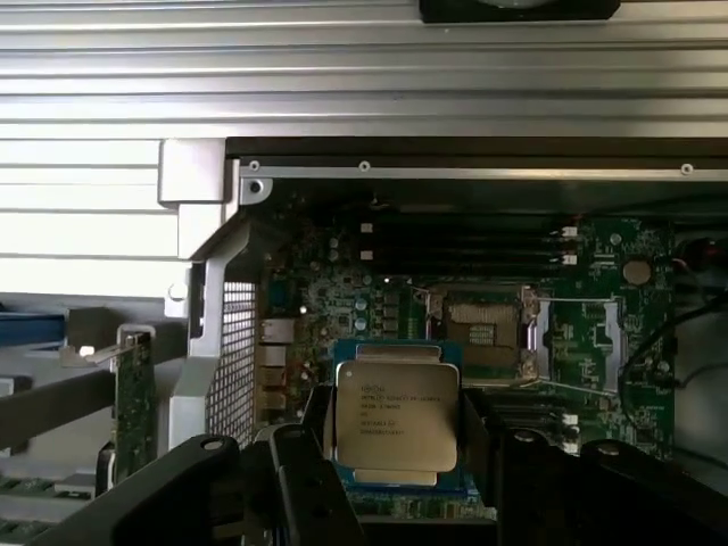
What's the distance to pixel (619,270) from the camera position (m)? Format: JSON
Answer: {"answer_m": 0.336}
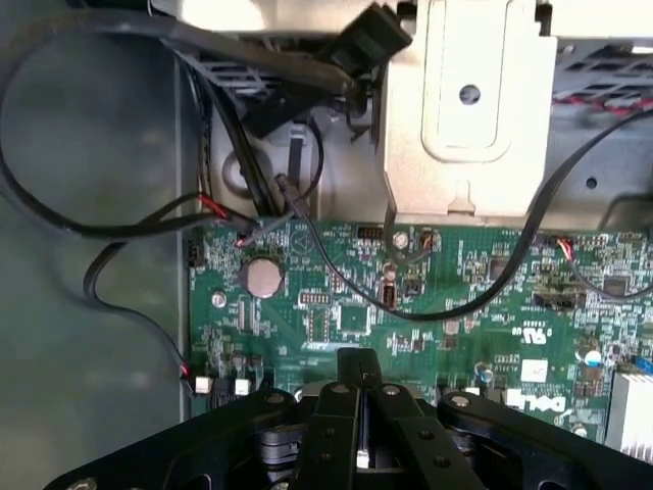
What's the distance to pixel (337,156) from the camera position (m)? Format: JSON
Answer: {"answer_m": 0.217}
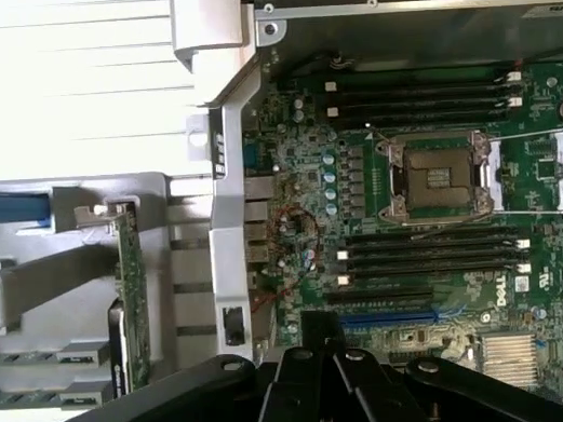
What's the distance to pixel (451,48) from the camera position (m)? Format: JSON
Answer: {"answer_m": 0.310}
